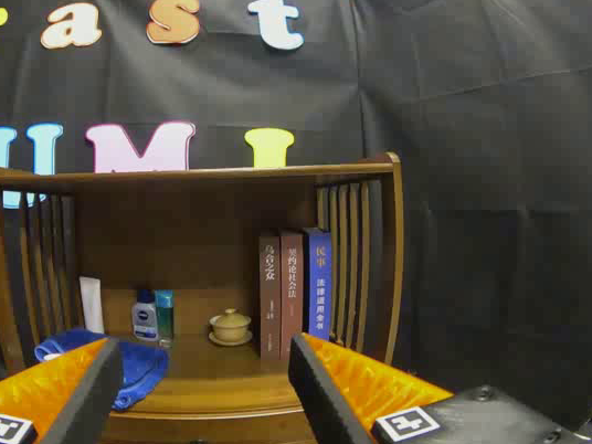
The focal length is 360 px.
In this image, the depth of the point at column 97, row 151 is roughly 913 mm.
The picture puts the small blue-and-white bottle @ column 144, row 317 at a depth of 668 mm.
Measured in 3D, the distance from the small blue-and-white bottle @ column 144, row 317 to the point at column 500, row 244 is 898 mm.
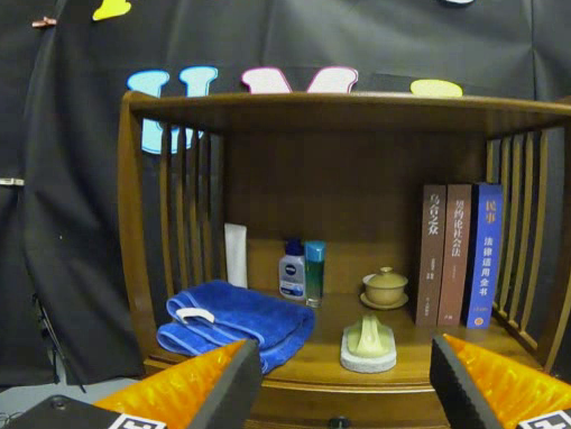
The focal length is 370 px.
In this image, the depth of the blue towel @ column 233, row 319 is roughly 484 mm.
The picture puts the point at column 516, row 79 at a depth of 947 mm.
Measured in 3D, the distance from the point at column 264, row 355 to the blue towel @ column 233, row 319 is 72 mm.
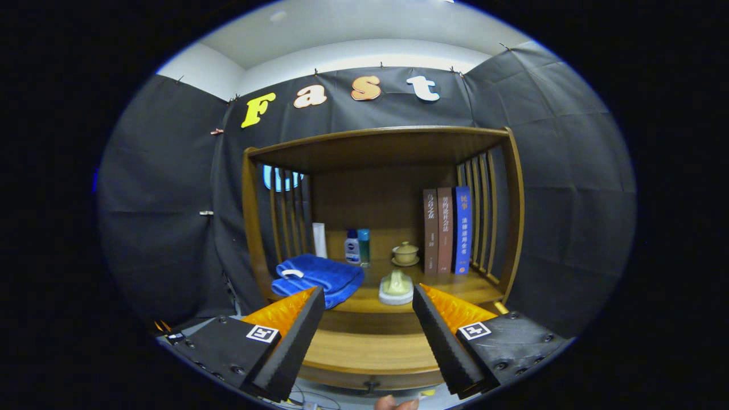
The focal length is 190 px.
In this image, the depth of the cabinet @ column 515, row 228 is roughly 261 mm.
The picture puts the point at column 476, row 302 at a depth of 293 mm.
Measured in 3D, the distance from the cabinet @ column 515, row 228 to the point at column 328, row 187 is 584 mm.
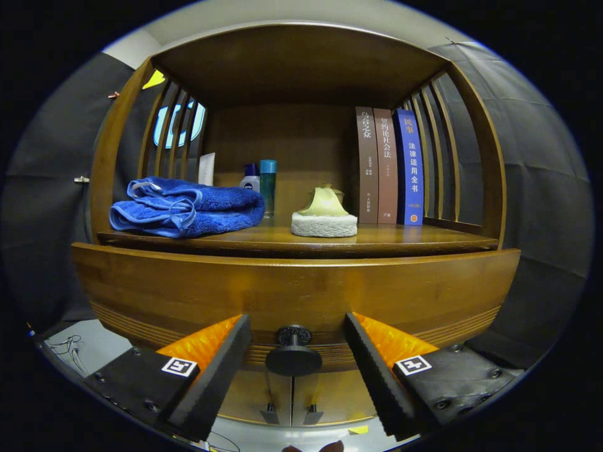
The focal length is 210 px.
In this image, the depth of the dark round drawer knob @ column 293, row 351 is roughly 99 mm.
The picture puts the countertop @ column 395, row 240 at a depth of 190 mm.
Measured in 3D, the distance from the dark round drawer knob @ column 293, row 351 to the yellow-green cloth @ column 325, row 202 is 170 mm.
